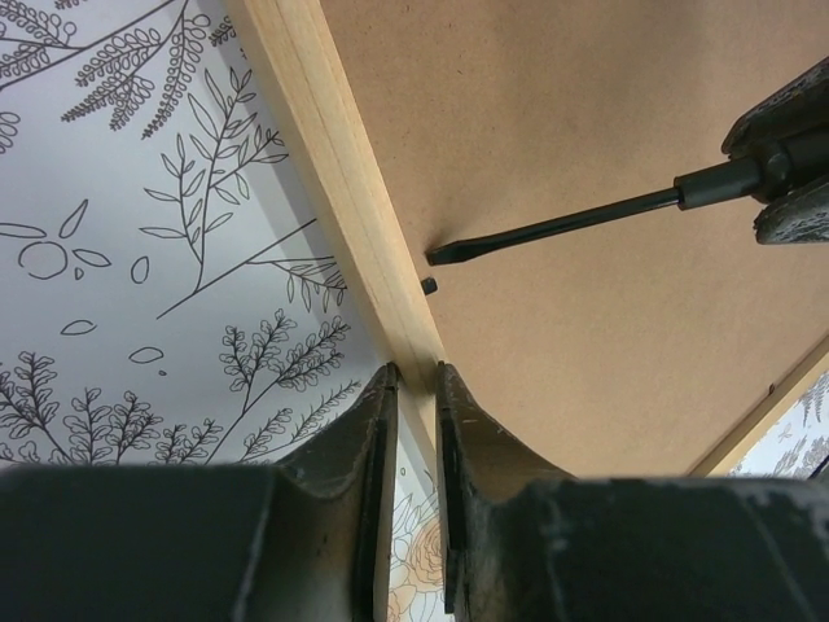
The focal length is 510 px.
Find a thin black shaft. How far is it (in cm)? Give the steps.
Pixel: (459, 252)
Edges: (428, 259), (680, 196)
Size in pixels = √((680 − 428)² + (259 − 196)²) = 260 px
True size ≈ 6.7 cm
Depth = focal length × true size / size in pixels = 510 × 6.7 / 260 = 13.1 cm
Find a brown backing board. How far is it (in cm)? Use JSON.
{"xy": [619, 342], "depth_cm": 20.6}
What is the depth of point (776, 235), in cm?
11.9
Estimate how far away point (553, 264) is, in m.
0.174
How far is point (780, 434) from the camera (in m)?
0.351
